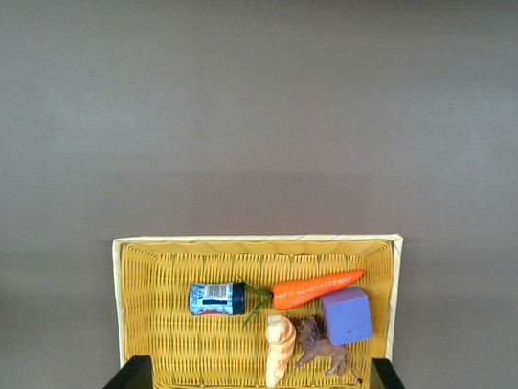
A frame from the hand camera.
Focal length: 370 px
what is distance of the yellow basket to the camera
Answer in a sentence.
The yellow basket appears at a camera distance of 57.9 centimeters.
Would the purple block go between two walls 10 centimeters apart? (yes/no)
Yes
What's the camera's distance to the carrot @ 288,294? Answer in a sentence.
From the lens, the carrot @ 288,294 is about 53.6 centimeters away.
